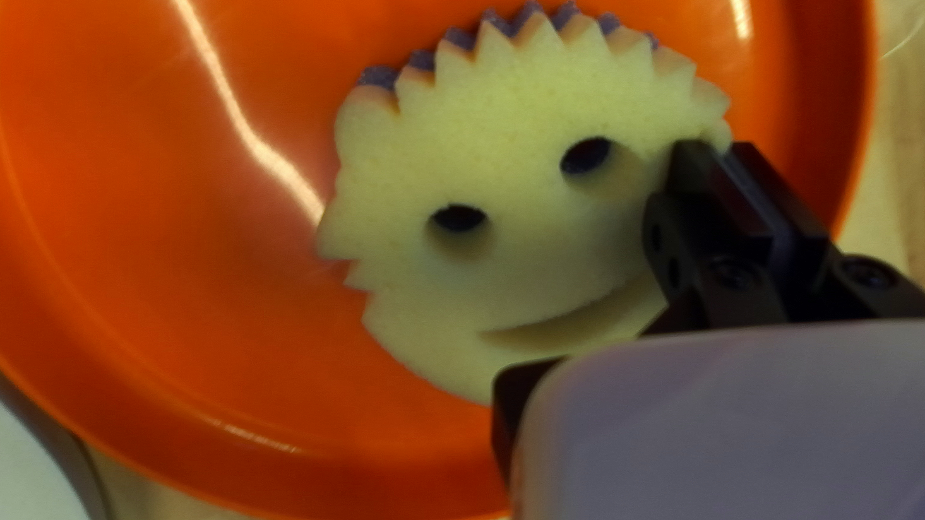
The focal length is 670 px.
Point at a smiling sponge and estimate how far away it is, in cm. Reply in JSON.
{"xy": [507, 140], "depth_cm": 15.1}
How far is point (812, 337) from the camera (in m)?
0.08
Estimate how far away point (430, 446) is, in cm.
23.9
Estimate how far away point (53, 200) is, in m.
0.20
